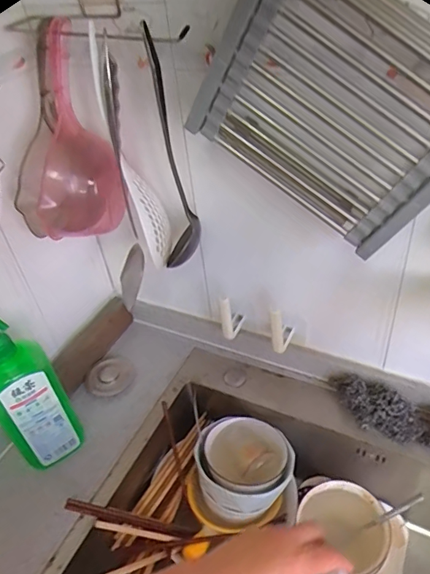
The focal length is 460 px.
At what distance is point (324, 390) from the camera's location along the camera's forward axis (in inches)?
29.87

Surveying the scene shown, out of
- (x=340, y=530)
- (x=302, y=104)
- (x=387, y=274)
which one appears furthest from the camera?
(x=340, y=530)

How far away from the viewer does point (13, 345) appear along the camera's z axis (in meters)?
0.579

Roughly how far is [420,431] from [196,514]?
1.154ft

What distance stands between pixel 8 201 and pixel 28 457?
368 mm

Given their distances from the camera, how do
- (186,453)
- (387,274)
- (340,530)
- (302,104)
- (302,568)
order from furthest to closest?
(186,453) > (340,530) > (387,274) > (302,104) > (302,568)

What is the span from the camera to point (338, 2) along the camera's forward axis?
38.7 centimetres

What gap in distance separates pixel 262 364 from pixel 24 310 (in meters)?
0.401

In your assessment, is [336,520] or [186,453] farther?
[186,453]

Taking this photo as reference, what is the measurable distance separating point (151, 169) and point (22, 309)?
0.998 feet

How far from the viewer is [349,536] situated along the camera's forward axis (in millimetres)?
661

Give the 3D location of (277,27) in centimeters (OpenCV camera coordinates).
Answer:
(5.6, -23.2, 41.4)

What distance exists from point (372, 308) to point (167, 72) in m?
0.409

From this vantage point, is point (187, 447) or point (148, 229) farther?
point (187, 447)

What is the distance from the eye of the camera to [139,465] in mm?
706

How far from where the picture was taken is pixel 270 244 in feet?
2.425

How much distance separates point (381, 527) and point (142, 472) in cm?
35.6

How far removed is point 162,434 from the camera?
2.456 feet

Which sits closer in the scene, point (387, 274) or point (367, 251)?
point (367, 251)

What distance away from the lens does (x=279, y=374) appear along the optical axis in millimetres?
780

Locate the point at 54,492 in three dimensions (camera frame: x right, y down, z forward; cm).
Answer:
(-22.5, 28.7, 64.6)

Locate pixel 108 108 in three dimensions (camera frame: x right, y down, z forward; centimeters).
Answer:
(-13.1, -21.9, 57.1)

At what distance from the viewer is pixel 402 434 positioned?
0.652 m
